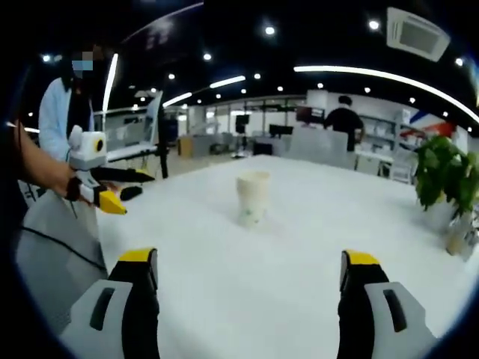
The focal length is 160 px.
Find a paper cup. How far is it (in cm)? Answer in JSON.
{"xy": [251, 183], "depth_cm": 30.3}
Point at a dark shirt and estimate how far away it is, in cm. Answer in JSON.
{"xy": [345, 120], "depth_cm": 185.1}
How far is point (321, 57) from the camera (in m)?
2.426
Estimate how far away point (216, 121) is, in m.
5.608
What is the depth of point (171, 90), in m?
4.492
